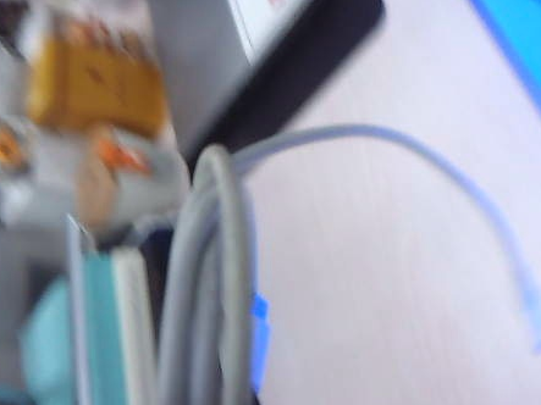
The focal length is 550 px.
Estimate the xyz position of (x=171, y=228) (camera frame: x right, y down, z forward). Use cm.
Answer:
(-9.3, 2.5, 52.6)

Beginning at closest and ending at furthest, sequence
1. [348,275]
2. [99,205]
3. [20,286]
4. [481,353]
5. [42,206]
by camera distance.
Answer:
[481,353] → [348,275] → [99,205] → [42,206] → [20,286]

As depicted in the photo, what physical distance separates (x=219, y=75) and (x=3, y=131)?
0.253 m

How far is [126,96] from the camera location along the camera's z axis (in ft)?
1.990

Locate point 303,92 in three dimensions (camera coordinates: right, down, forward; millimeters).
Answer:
(26, -86, 427)

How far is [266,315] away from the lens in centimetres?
43.7

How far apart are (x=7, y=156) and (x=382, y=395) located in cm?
44.8

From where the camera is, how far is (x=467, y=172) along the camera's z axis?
0.305 metres

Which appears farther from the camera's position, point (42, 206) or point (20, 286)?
point (20, 286)

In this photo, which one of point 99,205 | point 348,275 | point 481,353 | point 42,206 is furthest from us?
point 42,206

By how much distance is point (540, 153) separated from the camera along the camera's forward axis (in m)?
0.273

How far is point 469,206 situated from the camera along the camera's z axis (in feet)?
0.990

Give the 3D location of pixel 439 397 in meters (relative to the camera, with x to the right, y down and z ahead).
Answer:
(0.092, 0.106, 0.306)

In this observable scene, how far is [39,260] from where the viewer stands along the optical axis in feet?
2.413

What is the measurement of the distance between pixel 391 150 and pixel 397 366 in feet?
0.432

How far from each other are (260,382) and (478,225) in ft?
0.725

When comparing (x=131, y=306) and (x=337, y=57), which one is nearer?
(x=337, y=57)

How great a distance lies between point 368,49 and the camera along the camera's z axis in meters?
0.377

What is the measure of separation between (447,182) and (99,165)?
35.6cm

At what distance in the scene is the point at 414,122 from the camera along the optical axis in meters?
0.339

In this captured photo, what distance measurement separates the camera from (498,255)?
286 millimetres

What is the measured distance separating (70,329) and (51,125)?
0.737 ft

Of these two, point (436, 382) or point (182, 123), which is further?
point (182, 123)
